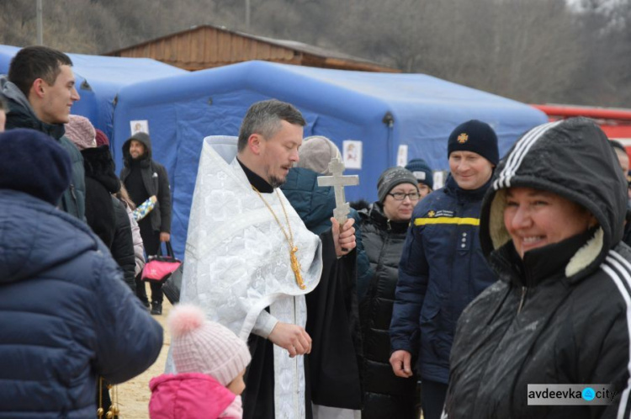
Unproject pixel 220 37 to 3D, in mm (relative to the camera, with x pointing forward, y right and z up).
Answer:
(22531, -2469, 4488)

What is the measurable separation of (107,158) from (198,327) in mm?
1754

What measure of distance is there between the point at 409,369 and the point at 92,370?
227 centimetres

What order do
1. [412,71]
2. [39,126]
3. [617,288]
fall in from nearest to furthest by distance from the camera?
[617,288], [39,126], [412,71]

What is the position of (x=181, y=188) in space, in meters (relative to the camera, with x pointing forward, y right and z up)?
(12.52, -1.95, 0.31)

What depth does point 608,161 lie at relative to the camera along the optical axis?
2.11 m

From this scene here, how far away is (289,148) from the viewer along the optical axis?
3.92 metres

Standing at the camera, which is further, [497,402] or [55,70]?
[55,70]

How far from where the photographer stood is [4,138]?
2328 mm

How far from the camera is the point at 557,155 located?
2107 millimetres

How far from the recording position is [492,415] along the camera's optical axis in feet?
7.04

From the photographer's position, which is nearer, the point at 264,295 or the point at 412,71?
the point at 264,295

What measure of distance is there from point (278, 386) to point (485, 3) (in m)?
51.4

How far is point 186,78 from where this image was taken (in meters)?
12.5

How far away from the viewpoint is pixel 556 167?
2.09 m

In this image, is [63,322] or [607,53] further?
[607,53]

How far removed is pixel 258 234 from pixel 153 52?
824 inches

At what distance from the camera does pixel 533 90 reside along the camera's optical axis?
48844 mm

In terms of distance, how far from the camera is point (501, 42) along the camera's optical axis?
50.4 m

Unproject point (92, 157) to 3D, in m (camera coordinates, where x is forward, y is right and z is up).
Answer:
(4.38, -1.13, 0.26)

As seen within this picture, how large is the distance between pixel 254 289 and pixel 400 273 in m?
0.97

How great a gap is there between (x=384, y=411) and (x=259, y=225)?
167cm

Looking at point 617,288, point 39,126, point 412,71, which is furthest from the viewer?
point 412,71
